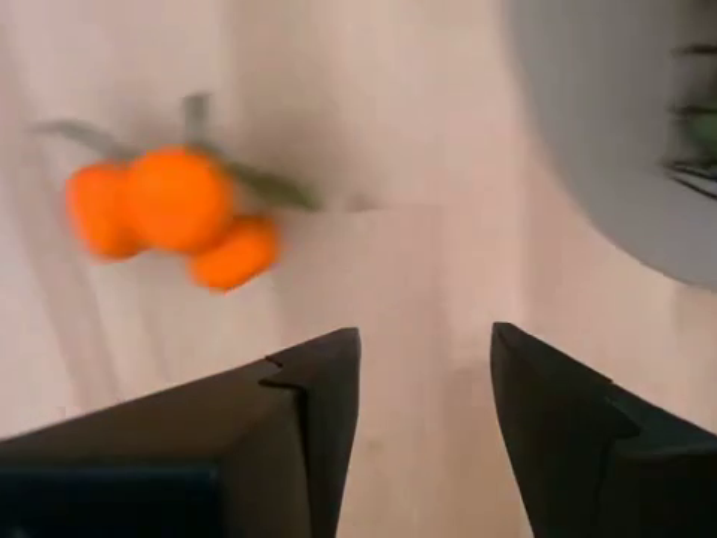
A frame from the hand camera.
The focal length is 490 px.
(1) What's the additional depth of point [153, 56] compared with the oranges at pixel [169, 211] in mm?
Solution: 32 mm.
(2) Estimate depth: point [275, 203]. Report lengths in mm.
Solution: 249 mm.
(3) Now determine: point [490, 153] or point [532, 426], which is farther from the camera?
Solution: Point [490, 153].
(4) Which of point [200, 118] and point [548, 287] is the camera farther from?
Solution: Point [548, 287].
